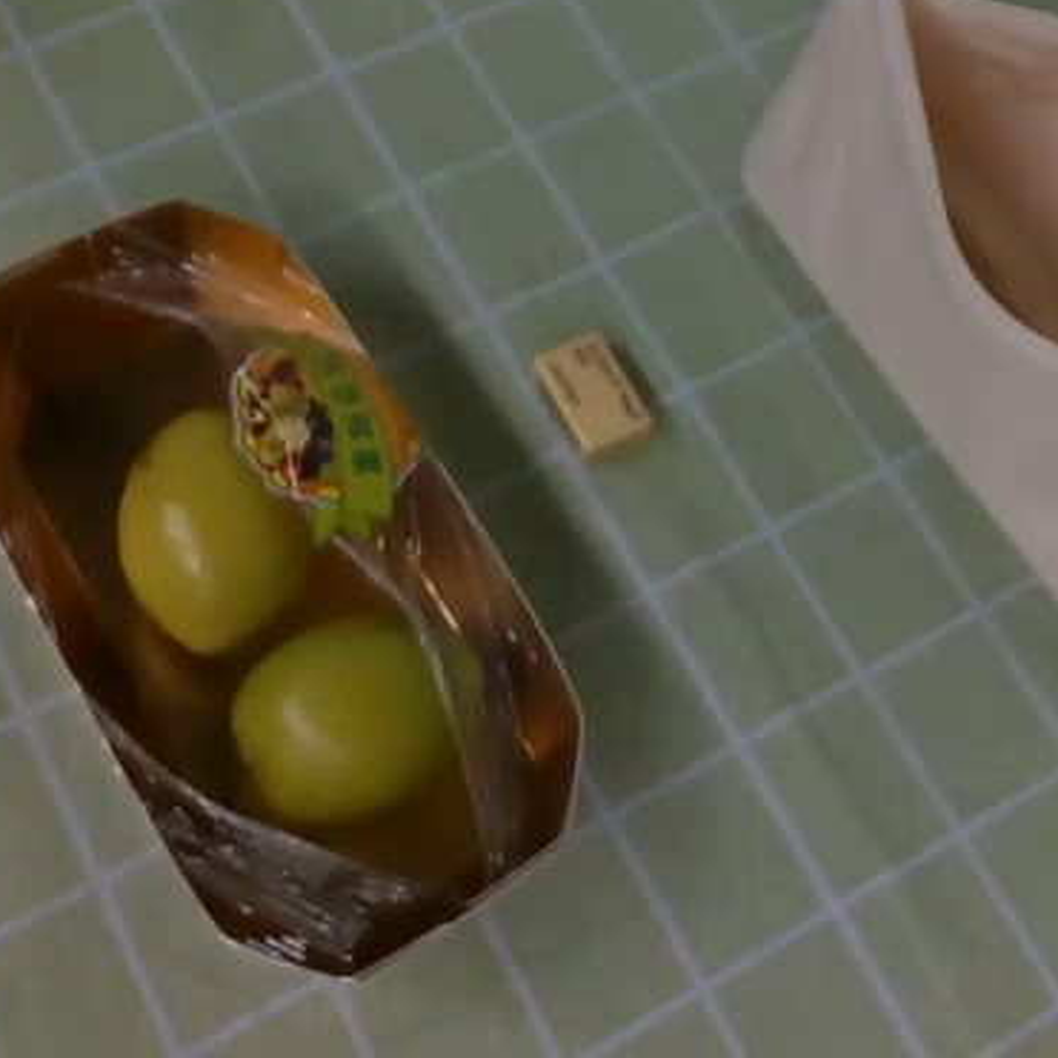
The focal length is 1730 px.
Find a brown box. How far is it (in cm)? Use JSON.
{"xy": [130, 327], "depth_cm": 47.5}
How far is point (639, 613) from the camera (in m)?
0.487
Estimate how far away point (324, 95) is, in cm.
54.7
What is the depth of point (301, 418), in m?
0.434
